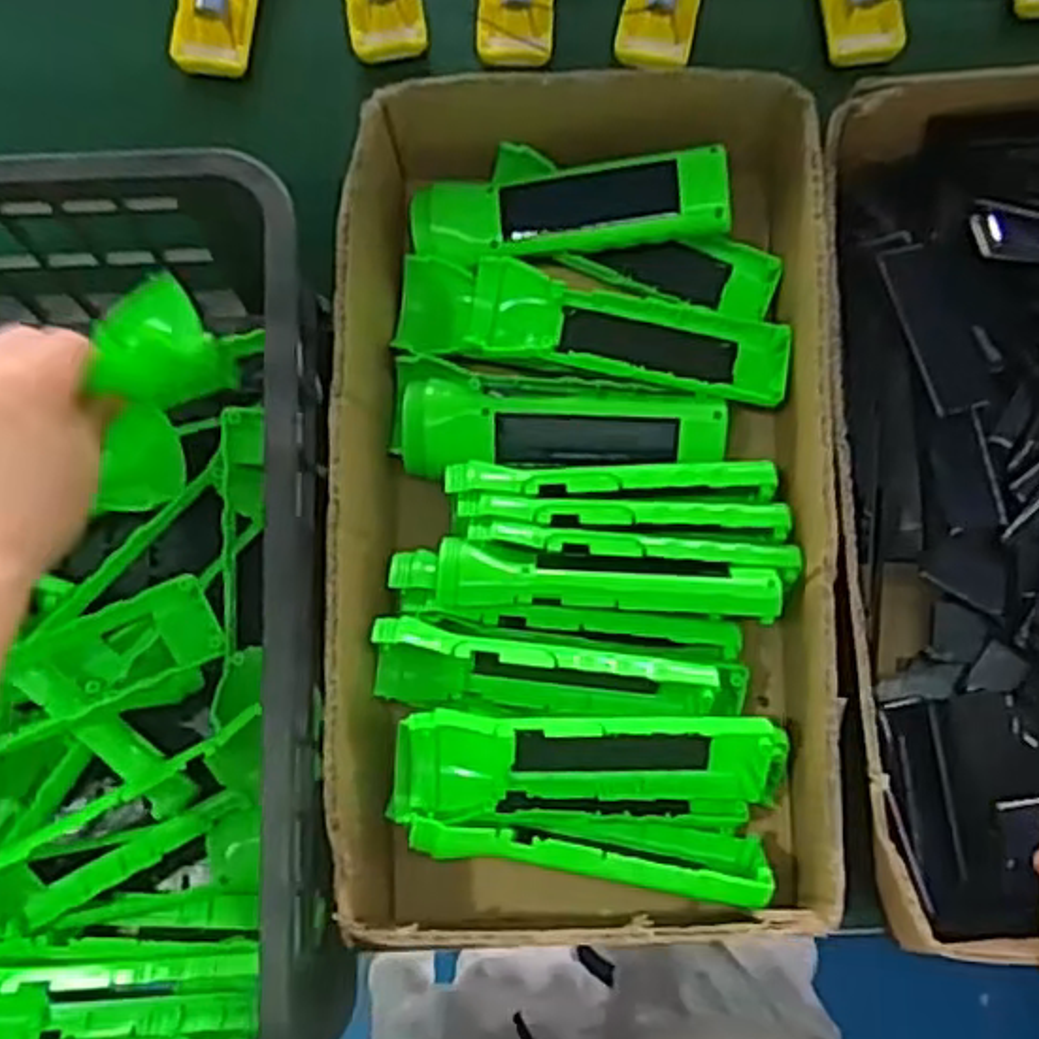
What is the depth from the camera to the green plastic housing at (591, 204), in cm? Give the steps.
Opposite edges: (409, 208), (732, 208)
Actual size across the view ≈ 16.5 cm
Apparent size = 732 - 409 = 323 px
Focal length ≈ 1080 px
Distance from the camera = focal length * actual size / apparent size = 1080 * 16.5 / 323 = 55.2 cm
